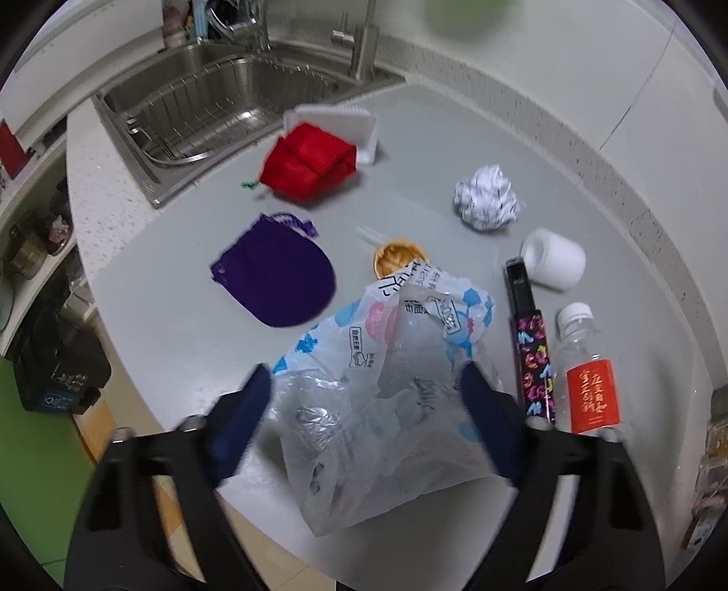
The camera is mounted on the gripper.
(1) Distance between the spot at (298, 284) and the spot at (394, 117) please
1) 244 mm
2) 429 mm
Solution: 1
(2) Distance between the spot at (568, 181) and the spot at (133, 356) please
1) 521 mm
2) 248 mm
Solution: 1
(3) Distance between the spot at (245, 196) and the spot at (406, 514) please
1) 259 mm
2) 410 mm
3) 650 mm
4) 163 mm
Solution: 1
